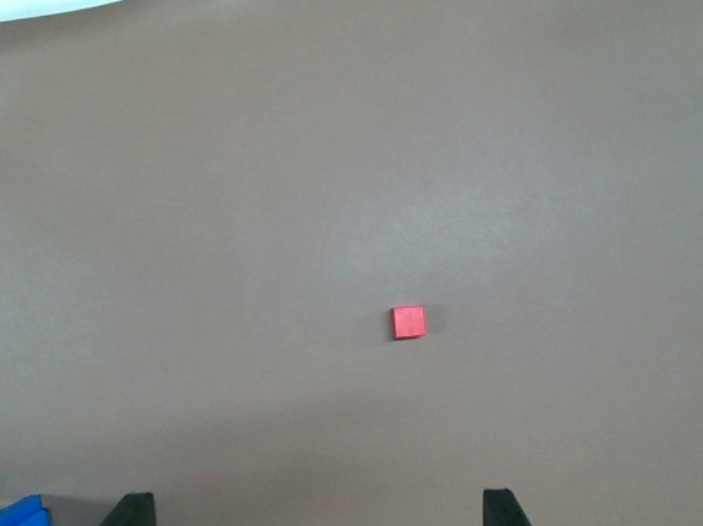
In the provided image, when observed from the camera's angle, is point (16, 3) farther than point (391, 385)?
Yes

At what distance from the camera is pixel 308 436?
25.88 inches

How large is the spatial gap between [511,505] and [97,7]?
76.6 cm

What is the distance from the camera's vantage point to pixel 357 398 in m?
0.658

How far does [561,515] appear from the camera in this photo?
25.15 inches

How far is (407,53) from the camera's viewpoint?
26.86 inches

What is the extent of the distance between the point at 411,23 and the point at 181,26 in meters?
0.280

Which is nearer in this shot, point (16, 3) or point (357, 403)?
point (357, 403)

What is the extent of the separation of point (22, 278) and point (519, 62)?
0.659m

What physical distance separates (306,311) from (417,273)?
140 millimetres

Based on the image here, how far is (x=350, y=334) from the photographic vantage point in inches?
26.12

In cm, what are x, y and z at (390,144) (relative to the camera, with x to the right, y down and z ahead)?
(4.7, -14.1, 67.6)

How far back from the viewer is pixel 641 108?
667 mm

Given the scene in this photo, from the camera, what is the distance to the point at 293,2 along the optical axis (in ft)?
2.271

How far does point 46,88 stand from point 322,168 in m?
0.357

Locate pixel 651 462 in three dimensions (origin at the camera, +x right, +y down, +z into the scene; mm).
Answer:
(357, 236, 639)

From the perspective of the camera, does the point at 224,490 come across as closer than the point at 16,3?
Yes

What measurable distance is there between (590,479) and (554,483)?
0.141 ft

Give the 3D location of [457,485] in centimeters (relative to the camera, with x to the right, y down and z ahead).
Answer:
(12.7, 26.5, 64.6)

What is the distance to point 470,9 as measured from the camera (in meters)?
0.682

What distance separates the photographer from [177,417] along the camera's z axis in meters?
0.665
